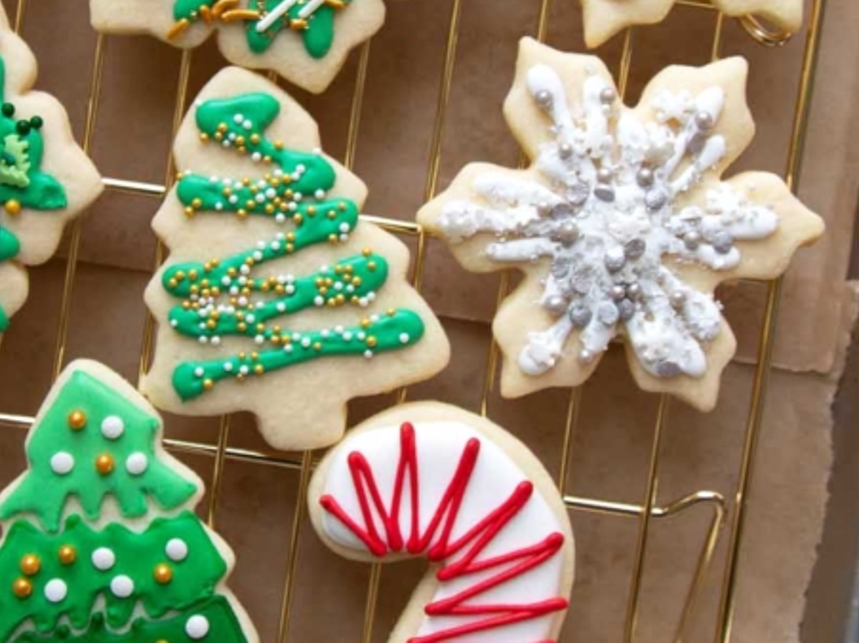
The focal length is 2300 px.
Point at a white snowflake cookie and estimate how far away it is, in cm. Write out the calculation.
Position in the image: (619, 223)
Endpoints: (547, 387), (688, 67)
Size in pixels = sqrt((688 - 547)^2 + (387 - 67)^2) = 350 px
Physical size ≈ 7.0 cm
Depth = focal length * physical size / size in pixels = 2300 * 7.0 / 350 = 46.0 cm
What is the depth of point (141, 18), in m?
0.465
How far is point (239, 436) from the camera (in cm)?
48.6
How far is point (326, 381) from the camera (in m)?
0.462
